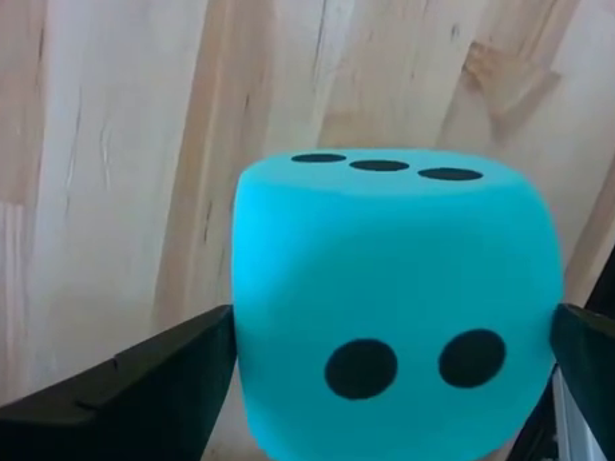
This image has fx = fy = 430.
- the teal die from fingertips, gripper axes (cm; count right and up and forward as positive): (-0.2, 1.0, -1.0)
